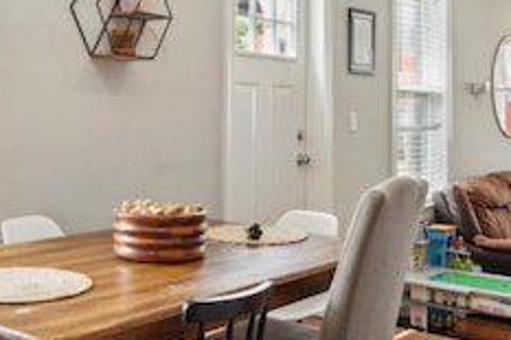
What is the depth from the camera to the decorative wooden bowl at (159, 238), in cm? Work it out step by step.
Edge pixels: (112, 238), (205, 238)
Real size across the view ≈ 26.3 cm
Apparent size = 205 - 112 = 93 px
Focal length ≈ 750 px
Distance from the camera = focal length · real size / apparent size = 750 · 26.3 / 93 = 212.1 cm
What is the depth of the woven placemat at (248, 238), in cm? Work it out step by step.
Edge pixels: (205, 233), (308, 238)
Real size across the view ≈ 35.0 cm
Apparent size = √((308 - 205)² + (238 - 233)²) = 103 px
Distance from the camera = focal length · real size / apparent size = 750 · 35.0 / 103 = 254.9 cm
